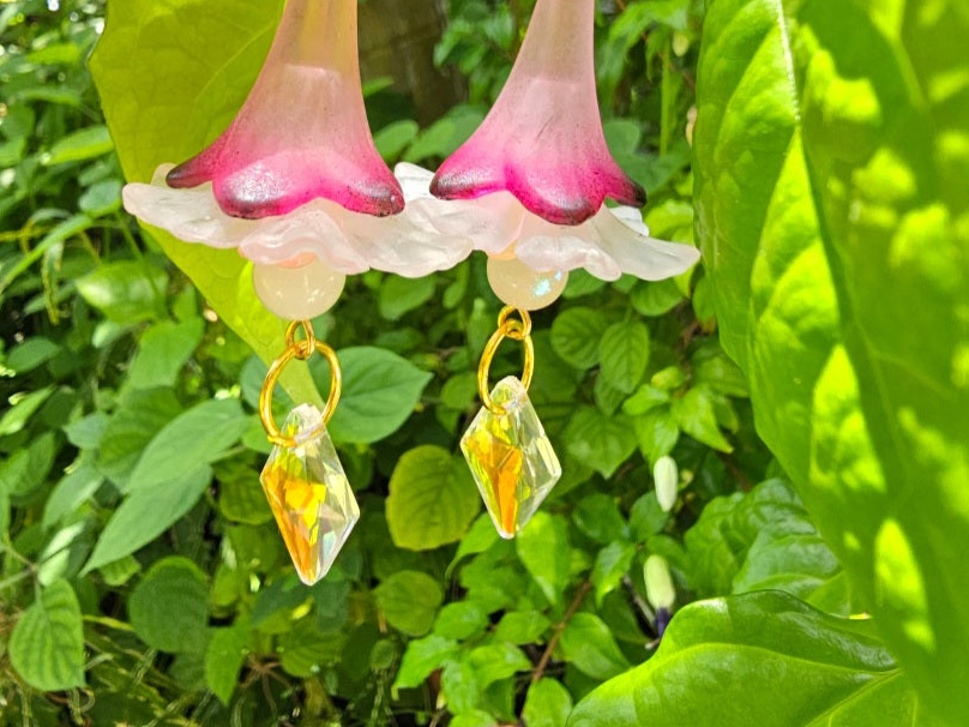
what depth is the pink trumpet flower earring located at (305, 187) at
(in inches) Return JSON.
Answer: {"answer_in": 5.6}
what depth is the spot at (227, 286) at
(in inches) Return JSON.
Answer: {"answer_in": 7.2}
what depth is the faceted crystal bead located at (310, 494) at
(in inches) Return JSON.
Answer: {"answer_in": 6.2}
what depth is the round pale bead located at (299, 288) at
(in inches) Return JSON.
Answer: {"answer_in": 6.0}
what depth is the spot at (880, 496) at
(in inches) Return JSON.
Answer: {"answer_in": 3.7}
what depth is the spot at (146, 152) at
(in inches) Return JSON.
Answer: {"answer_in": 6.8}
